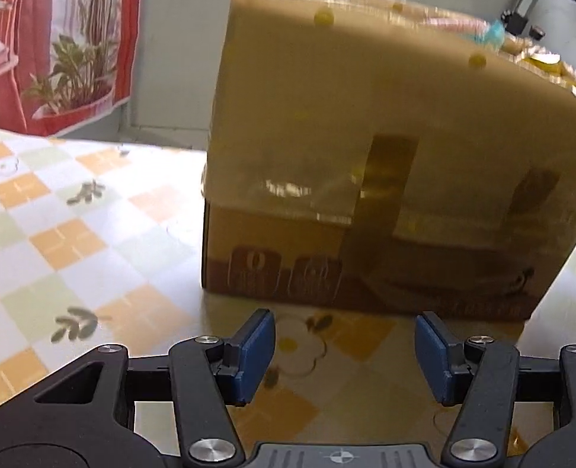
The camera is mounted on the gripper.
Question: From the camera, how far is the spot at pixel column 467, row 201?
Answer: approximately 10.8 inches

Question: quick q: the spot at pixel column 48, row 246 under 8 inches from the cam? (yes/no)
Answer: no

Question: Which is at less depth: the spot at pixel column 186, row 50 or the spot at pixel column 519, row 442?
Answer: the spot at pixel column 519, row 442

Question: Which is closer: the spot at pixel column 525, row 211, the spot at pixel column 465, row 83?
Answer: the spot at pixel column 465, row 83

